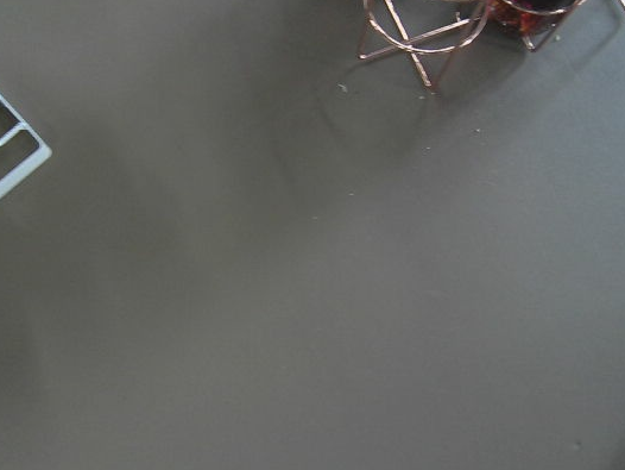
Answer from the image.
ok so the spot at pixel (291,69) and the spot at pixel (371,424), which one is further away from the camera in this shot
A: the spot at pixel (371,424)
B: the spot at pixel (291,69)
B: the spot at pixel (291,69)
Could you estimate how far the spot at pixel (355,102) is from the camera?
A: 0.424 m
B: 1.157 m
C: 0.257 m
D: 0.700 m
A: 0.424 m
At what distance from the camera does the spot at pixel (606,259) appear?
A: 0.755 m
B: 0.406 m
B: 0.406 m
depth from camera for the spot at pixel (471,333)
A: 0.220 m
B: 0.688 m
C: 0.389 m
C: 0.389 m
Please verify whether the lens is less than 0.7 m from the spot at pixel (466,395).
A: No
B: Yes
B: Yes
